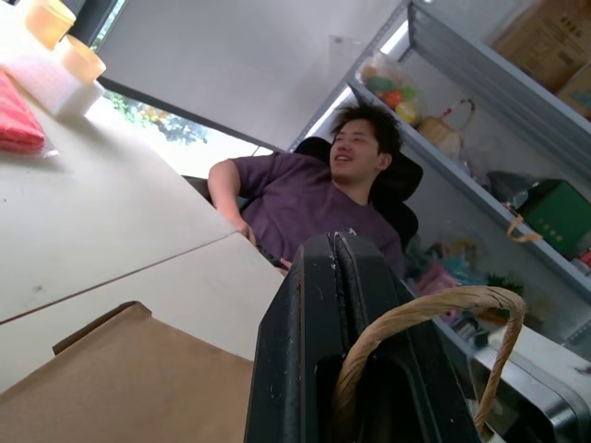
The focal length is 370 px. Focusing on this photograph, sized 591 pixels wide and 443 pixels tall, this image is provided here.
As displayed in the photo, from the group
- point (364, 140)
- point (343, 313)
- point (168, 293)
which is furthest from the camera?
point (364, 140)

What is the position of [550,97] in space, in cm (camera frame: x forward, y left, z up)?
(131.3, -93.9, 45.8)

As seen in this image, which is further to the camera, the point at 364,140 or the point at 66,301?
the point at 364,140

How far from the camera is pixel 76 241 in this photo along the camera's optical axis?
1.161ft

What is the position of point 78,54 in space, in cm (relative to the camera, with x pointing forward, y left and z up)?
(49.5, 29.7, 23.1)

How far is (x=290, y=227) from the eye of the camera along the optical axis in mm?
929

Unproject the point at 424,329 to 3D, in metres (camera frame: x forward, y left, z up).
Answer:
(0.063, -0.022, -0.019)

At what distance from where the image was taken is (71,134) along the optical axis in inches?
19.72

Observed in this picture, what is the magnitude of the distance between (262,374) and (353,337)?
1.7cm

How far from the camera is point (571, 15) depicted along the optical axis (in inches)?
54.24

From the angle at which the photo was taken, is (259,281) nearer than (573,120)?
Yes

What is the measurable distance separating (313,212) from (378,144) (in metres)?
0.257

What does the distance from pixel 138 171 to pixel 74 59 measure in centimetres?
17.0

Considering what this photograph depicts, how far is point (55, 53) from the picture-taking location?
48.7 centimetres

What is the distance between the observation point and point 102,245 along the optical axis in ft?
1.238

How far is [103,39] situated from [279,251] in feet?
2.099

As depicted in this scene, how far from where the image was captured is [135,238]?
427 millimetres

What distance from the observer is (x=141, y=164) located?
58.5 centimetres

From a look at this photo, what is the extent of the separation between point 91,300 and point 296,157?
2.509 ft

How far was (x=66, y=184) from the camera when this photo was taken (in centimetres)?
41.3

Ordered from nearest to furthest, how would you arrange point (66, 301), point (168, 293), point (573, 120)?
point (66, 301), point (168, 293), point (573, 120)

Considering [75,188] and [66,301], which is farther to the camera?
[75,188]

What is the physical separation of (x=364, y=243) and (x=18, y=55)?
0.581 m
